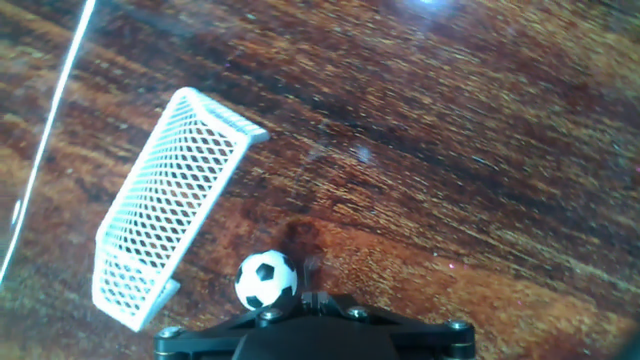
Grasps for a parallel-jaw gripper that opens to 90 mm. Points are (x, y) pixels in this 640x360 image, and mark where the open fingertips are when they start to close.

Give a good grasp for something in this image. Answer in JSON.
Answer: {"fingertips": [[115, 117], [269, 191]]}

